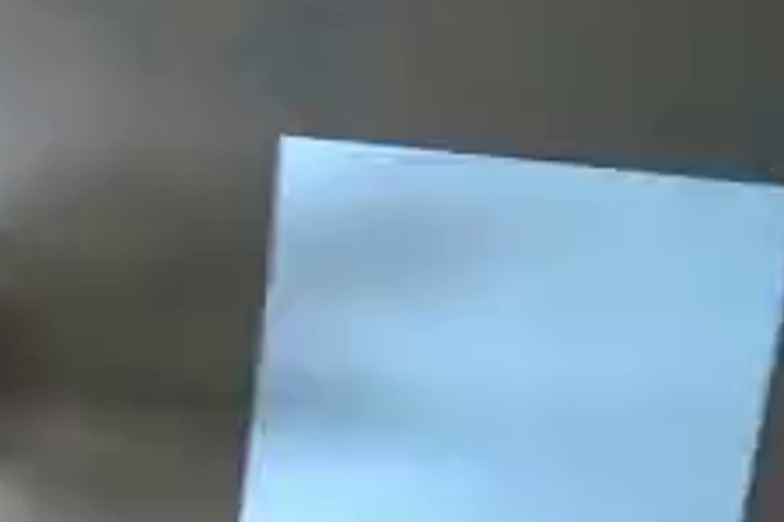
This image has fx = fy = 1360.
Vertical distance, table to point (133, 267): 0 centimeters.
